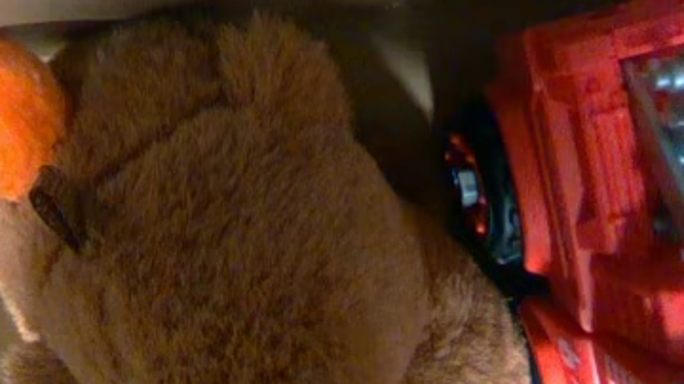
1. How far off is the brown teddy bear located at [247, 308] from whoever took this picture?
7.5 cm
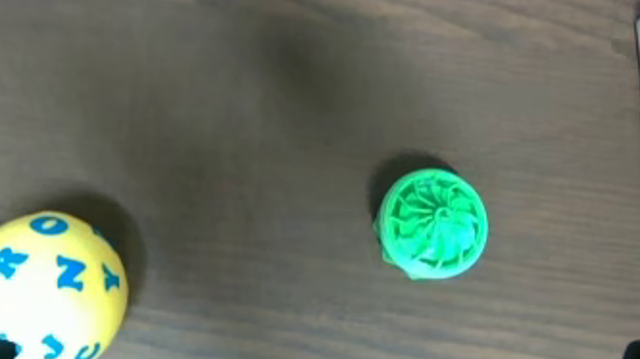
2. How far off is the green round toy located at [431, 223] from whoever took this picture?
29.1 cm
